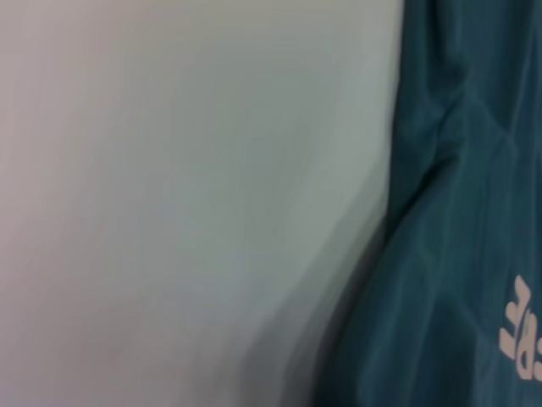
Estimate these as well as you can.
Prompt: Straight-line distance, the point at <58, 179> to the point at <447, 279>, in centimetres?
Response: 20.9

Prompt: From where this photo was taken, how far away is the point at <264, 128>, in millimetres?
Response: 186

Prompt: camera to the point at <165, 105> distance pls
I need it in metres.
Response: 0.154

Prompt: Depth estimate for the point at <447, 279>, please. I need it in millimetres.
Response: 272

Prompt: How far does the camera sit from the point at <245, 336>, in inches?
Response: 7.0

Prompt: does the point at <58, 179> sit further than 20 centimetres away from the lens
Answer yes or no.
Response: No.

